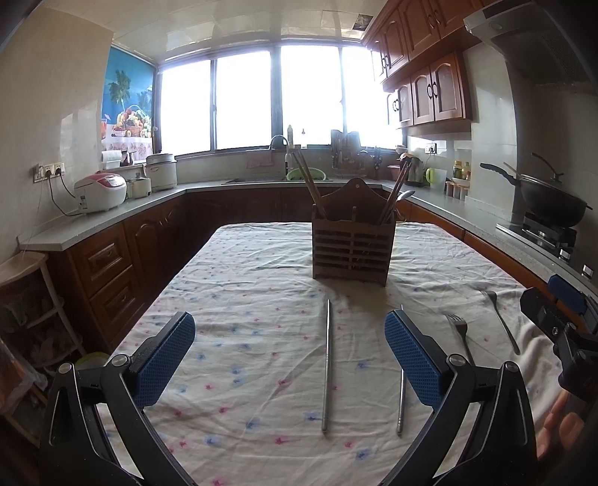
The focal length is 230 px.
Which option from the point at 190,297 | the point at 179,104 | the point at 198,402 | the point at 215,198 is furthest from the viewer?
the point at 179,104

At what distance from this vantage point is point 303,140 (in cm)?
195.1

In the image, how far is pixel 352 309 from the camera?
0.336 m

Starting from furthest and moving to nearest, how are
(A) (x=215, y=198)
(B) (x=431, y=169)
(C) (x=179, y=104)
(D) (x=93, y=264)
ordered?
(C) (x=179, y=104) > (A) (x=215, y=198) > (B) (x=431, y=169) > (D) (x=93, y=264)

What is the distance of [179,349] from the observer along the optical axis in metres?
0.083

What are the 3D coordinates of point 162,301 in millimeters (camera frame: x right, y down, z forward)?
(-221, 98, 356)

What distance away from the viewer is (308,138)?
2.070 metres

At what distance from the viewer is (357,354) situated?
250 mm

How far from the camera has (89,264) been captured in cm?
68.1

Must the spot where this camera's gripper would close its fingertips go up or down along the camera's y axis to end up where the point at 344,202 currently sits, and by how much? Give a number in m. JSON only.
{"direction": "up", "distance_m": 0.117}

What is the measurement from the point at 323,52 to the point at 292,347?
2593 mm

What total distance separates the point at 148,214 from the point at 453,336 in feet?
4.536

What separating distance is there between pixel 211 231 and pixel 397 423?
5.505 feet

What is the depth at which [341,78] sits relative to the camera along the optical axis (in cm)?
183.1

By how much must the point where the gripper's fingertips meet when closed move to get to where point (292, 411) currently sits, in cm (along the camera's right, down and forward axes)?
(0.5, 12.6, 5.1)

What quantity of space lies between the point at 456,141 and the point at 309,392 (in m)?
1.774

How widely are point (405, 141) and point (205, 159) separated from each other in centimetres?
203.2

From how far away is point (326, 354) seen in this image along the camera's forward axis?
0.252 meters

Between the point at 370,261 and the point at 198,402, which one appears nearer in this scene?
the point at 198,402

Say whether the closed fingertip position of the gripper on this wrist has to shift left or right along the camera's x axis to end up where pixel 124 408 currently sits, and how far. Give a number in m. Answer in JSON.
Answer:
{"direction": "left", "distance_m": 0.045}

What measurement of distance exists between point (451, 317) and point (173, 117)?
2751 mm

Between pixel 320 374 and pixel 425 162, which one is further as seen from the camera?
pixel 425 162

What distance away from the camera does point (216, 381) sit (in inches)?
8.43

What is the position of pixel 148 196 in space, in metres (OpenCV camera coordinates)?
(-0.948, -0.334, 1.347)

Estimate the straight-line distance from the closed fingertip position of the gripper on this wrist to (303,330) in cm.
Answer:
18.8

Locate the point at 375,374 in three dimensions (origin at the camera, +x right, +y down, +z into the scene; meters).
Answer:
(0.099, 0.145, 0.218)
